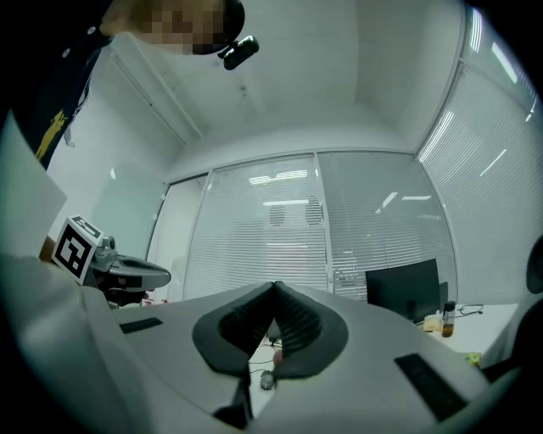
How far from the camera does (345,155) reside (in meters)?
1.22

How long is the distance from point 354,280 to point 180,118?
12.113 feet

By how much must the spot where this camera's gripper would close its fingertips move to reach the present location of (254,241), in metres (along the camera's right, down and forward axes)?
(-0.147, 0.153, 0.981)

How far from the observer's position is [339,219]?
976mm

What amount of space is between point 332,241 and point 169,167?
9.728 feet

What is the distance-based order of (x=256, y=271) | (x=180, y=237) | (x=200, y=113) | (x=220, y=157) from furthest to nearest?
(x=200, y=113), (x=220, y=157), (x=180, y=237), (x=256, y=271)

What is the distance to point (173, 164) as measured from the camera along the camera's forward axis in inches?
81.78

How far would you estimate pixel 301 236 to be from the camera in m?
1.01

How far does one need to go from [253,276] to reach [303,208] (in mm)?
713

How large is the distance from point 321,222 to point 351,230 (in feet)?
0.83

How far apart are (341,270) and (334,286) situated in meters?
0.12

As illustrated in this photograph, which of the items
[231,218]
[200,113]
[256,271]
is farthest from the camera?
[200,113]

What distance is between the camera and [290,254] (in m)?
0.97

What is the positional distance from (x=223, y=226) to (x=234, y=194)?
37.8 cm

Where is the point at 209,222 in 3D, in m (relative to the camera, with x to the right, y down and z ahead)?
(-0.671, 0.056, 1.291)

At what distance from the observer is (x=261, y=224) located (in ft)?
3.73

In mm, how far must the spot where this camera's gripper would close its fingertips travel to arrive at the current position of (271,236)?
966

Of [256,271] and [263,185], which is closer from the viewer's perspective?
[256,271]

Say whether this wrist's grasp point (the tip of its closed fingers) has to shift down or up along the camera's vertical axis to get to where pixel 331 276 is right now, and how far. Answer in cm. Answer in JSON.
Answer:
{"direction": "down", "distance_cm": 36.7}

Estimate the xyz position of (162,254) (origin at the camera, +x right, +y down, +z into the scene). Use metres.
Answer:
(-1.494, 0.508, 1.388)

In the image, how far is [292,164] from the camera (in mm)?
1348

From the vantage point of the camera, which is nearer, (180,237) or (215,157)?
(180,237)

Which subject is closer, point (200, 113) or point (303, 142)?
point (303, 142)

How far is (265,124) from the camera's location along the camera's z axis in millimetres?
1790

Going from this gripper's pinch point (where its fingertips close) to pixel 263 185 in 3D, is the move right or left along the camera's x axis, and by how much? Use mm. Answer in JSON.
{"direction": "left", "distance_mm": 91}

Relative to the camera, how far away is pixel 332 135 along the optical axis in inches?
53.71

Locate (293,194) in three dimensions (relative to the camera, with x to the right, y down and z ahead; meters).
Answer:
(0.191, -0.214, 1.186)
